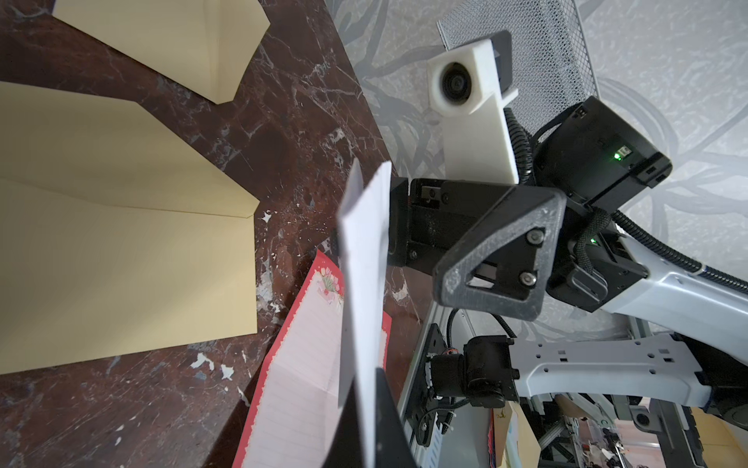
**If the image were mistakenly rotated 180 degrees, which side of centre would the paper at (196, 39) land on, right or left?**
right

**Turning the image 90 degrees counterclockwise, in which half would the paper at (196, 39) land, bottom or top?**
bottom

